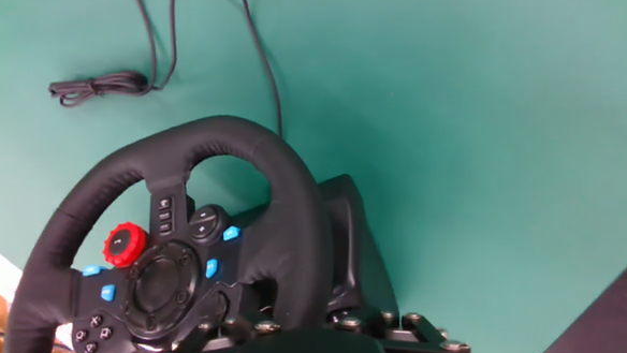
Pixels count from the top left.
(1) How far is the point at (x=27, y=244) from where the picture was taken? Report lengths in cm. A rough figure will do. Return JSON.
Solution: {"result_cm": 58}
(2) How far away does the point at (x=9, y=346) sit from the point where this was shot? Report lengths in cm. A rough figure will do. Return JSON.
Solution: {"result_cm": 38}
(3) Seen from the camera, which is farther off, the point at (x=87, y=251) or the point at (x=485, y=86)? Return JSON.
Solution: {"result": "point at (x=87, y=251)"}
